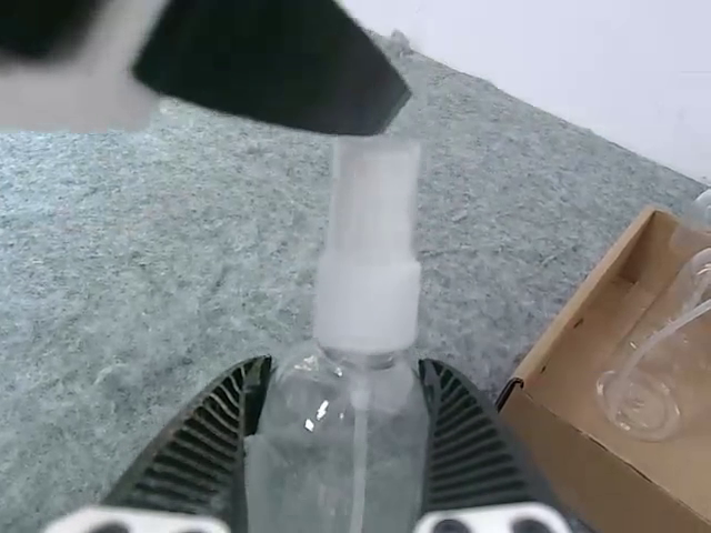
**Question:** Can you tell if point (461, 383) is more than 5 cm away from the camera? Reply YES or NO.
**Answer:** YES

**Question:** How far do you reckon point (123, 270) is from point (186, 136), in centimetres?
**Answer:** Roughly 12.4 cm

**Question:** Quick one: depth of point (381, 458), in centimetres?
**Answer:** Roughly 12.6 cm

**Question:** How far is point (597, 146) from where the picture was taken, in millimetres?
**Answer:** Roughly 396 mm

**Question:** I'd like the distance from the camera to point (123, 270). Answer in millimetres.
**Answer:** Roughly 267 mm

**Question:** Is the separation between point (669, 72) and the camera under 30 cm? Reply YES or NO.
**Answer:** NO

